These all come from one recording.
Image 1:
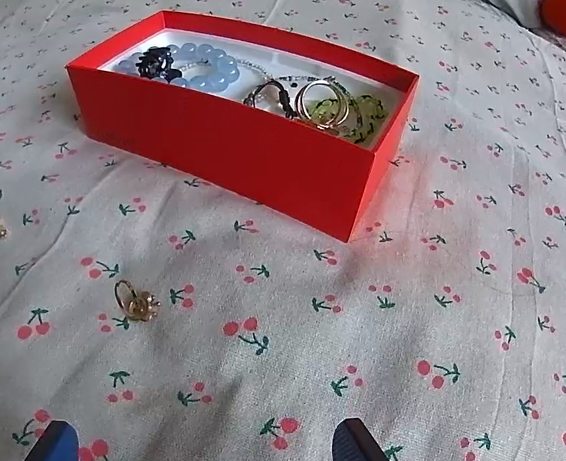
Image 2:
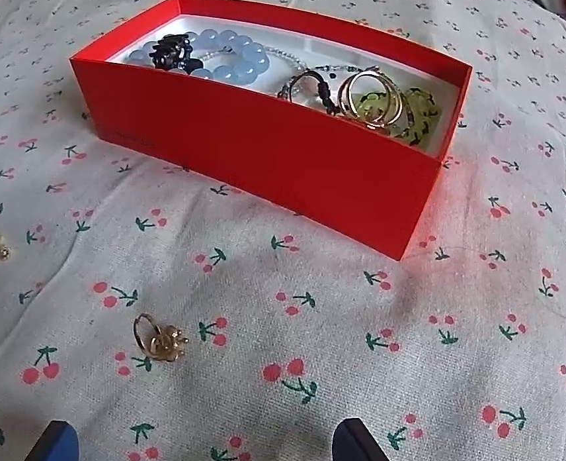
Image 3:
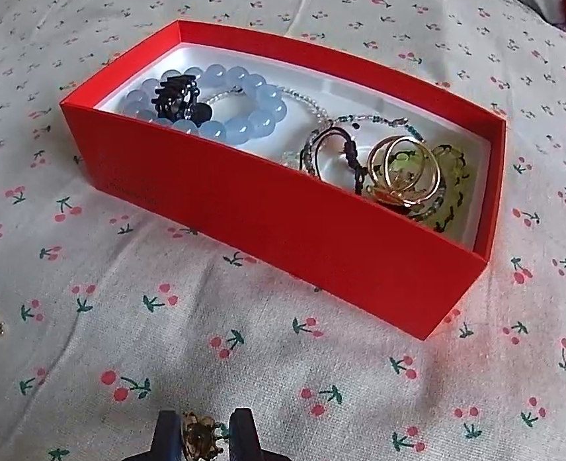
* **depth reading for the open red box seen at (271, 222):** 15 centimetres
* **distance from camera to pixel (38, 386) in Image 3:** 12 centimetres
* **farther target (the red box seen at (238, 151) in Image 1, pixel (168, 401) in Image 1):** the red box seen at (238, 151) in Image 1
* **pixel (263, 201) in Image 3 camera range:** 14 centimetres
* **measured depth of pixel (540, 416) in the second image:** 12 centimetres
